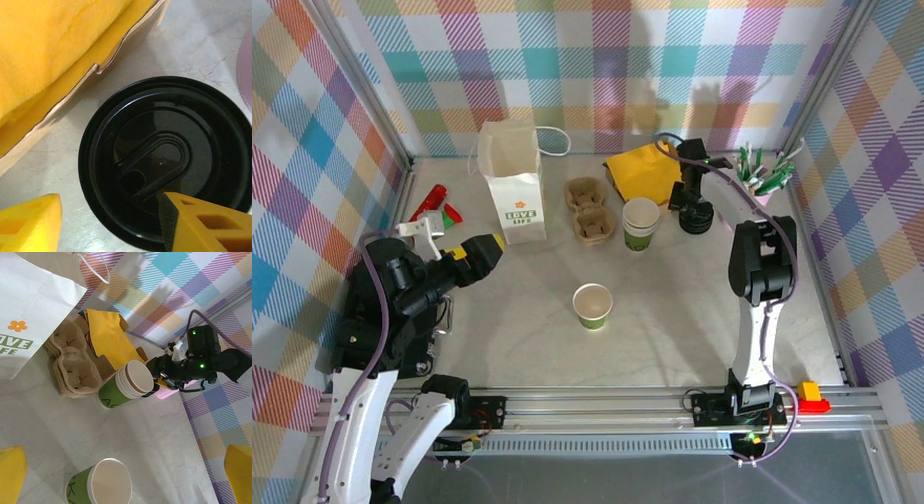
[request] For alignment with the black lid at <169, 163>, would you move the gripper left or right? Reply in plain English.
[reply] right
